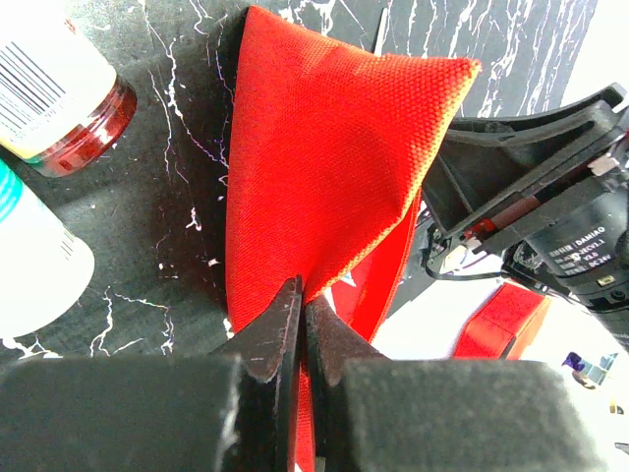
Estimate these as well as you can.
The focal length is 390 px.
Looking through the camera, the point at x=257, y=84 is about 15.3 cm away.
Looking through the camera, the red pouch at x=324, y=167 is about 12.4 cm away.
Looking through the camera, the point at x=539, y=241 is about 21.2 cm away.
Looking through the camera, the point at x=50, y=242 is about 13.2 cm away.
